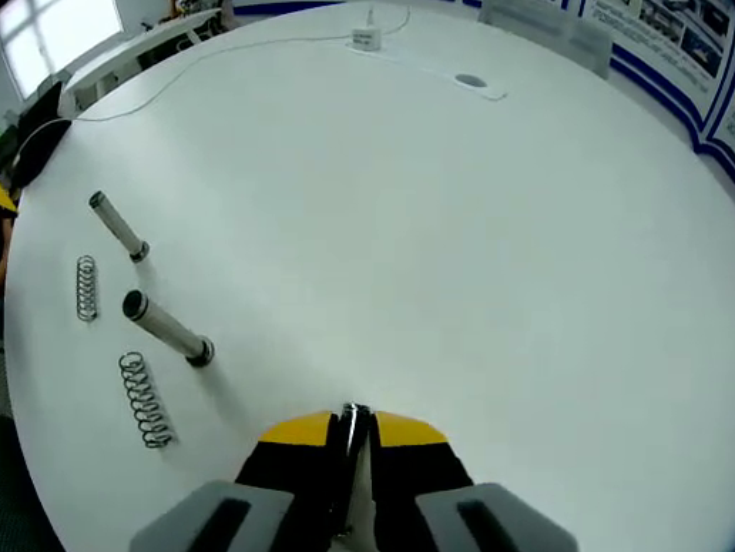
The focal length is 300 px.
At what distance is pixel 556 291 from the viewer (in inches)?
6.21

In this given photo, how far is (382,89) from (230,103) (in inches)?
6.72

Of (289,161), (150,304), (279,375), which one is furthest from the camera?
(289,161)

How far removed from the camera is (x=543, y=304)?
0.502 feet

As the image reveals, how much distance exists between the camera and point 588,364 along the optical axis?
13.4cm

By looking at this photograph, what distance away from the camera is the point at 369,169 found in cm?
20.5

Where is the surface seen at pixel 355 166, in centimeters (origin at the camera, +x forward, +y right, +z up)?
(20.7, -0.8, 7.9)

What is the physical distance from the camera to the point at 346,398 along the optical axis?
5.03 inches

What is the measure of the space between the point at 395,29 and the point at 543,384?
63.6cm

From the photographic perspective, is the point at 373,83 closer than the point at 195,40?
Yes

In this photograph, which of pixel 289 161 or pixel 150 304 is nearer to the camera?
pixel 150 304

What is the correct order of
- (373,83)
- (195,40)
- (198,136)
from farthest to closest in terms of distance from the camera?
(195,40)
(373,83)
(198,136)

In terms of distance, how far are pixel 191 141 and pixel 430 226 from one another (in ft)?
0.776

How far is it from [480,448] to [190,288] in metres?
0.176

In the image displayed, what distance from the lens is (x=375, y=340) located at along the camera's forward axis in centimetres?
14.3

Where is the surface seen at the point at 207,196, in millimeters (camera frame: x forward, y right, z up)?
(193, -117, 59)

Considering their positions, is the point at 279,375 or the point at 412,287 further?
the point at 412,287

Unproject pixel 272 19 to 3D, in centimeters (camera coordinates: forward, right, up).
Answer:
(56.7, -24.8, 69.9)

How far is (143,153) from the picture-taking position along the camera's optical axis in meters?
0.233

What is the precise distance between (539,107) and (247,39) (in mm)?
570

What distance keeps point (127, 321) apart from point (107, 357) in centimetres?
2.8

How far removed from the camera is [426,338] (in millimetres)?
143

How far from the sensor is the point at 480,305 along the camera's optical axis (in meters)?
0.153
